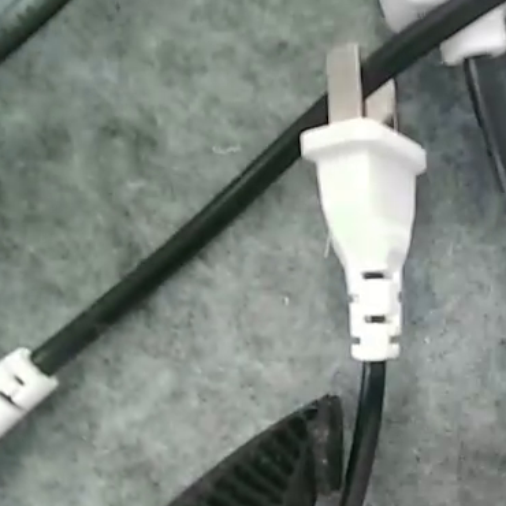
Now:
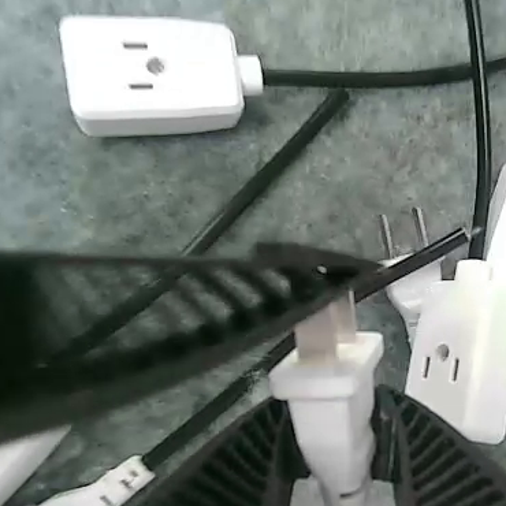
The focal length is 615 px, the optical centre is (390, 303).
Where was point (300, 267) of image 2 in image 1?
moved
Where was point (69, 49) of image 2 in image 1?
out of view
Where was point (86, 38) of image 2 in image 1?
out of view
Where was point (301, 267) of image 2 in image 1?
moved
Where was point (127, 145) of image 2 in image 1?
out of view
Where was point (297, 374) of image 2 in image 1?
moved
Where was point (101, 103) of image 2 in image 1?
out of view
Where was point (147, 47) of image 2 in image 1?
out of view
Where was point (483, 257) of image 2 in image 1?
out of view
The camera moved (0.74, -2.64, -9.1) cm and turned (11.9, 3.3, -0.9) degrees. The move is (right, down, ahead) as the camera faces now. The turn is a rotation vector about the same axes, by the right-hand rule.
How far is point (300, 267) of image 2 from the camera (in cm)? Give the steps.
Match in image 1: it moved, so can't triangulate
Depth by eye ≈ 8.8 cm
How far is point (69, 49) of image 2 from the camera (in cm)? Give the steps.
Match in image 1: out of view, so can't triangulate
Depth by eye ≈ 17.7 cm
